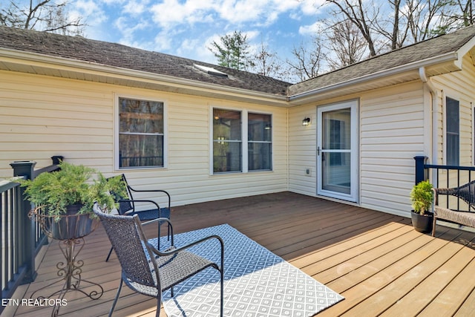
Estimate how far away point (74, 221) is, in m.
1.779
